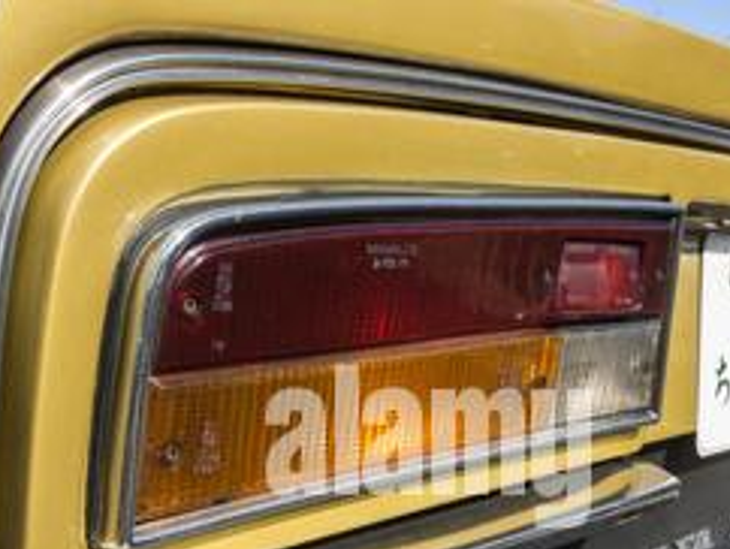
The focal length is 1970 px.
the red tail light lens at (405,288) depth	1147 mm
